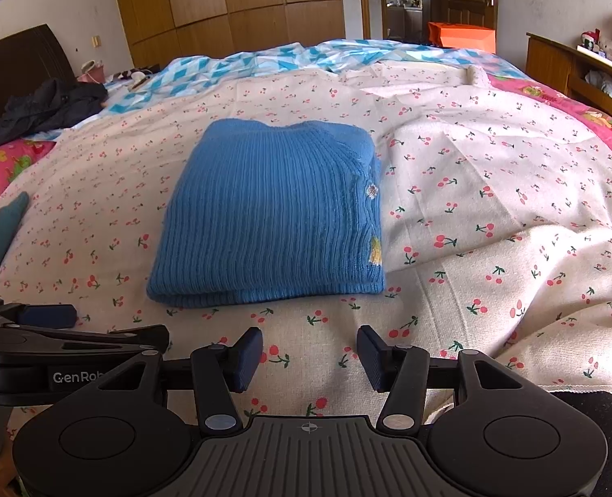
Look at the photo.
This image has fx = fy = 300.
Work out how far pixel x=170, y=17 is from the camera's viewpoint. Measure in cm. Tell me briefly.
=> The range from the camera to pixel x=170, y=17 is 162.6 centimetres.
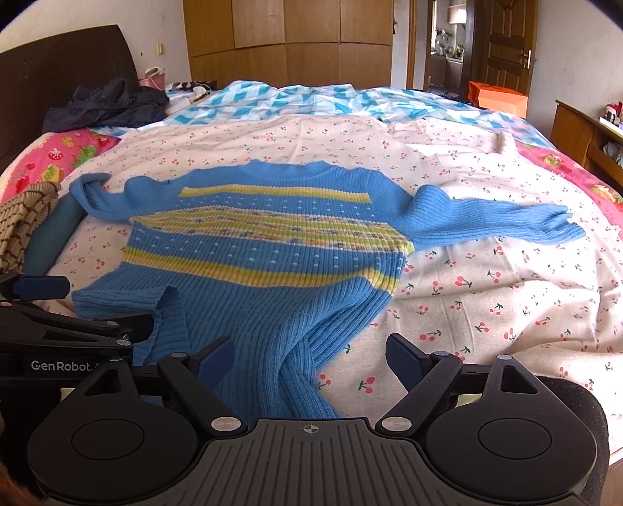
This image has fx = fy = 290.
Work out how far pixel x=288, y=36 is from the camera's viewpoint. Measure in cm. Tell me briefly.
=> The range from the camera to pixel x=288, y=36 is 173.7 centimetres.
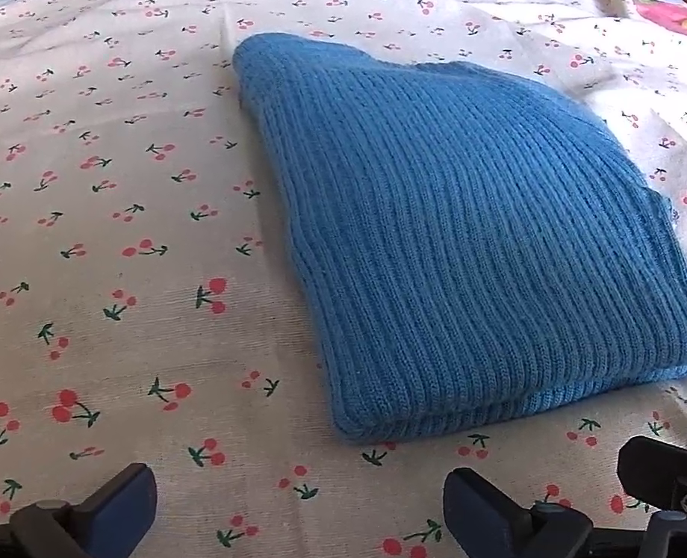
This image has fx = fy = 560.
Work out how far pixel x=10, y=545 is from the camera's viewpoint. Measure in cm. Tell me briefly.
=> The range from the camera to pixel x=10, y=545 is 7.4 centimetres.
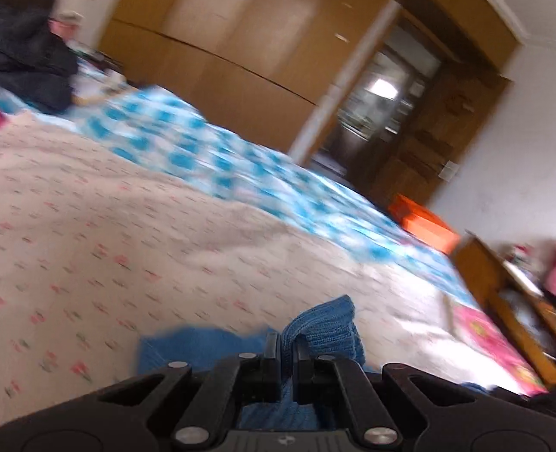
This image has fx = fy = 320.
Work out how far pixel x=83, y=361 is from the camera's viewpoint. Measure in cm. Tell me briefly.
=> The range from the camera to pixel x=83, y=361 is 21.5 centimetres.
